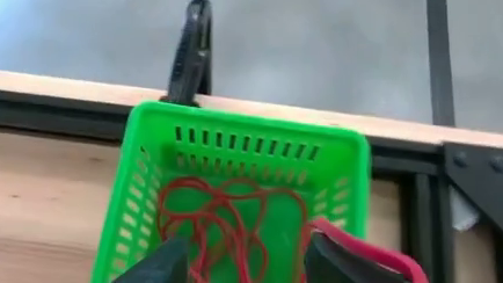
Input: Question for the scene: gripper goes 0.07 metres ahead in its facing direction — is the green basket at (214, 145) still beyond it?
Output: Yes
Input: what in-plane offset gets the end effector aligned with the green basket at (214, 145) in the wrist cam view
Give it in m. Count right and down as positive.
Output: (-0.011, -0.005)
